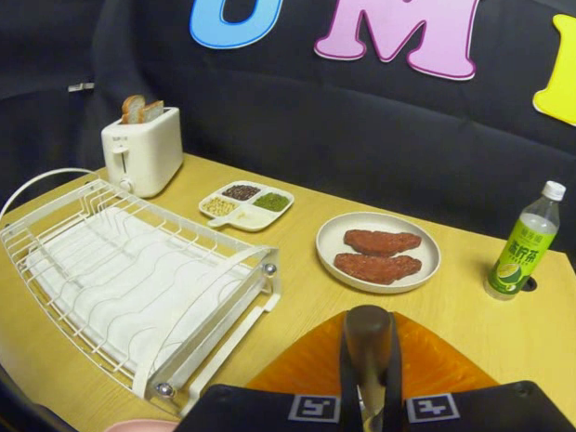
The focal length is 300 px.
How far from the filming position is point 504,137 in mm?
506

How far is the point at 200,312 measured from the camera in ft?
1.151

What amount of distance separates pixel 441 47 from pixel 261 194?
0.505m

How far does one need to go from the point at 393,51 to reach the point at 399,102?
0.129 meters

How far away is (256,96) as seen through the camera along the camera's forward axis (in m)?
0.680

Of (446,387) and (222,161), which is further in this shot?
(222,161)

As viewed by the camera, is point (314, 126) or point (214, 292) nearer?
point (214, 292)

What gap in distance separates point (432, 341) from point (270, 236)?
0.421 meters

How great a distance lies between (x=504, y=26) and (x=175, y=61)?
0.839 metres

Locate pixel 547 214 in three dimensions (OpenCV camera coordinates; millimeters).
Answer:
(323, 4, 282)

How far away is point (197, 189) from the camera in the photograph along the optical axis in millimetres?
645

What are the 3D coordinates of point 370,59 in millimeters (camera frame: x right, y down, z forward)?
(151, -372, 538)

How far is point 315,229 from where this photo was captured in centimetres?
53.7

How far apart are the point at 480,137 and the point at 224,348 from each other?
63.9cm

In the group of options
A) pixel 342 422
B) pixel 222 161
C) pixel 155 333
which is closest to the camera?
pixel 342 422

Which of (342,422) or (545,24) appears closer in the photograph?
(342,422)

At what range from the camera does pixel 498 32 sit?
39.7cm

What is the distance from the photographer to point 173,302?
0.364 metres

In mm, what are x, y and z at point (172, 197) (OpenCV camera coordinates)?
(-250, -40, 617)

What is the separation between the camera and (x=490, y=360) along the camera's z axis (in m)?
0.268

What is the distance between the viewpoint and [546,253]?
44.6cm

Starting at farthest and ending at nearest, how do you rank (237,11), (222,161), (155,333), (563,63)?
(222,161) → (237,11) → (563,63) → (155,333)

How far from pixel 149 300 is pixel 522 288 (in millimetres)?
554
